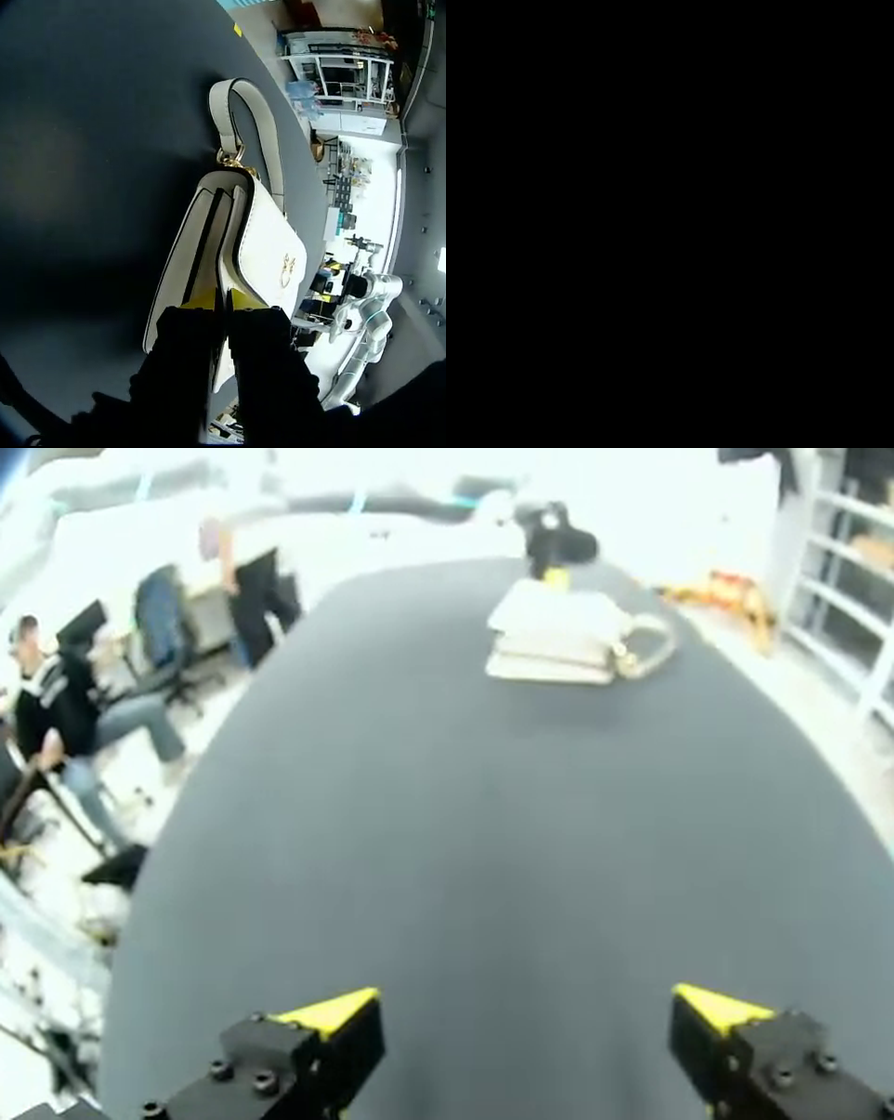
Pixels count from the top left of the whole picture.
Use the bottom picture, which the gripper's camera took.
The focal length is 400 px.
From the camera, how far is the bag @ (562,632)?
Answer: roughly 0.37 metres
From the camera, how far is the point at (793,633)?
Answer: roughly 2.32 metres
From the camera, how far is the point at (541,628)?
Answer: roughly 0.38 metres
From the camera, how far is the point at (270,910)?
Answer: roughly 0.25 metres
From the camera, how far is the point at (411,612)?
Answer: roughly 0.62 metres
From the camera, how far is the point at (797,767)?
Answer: roughly 0.28 metres
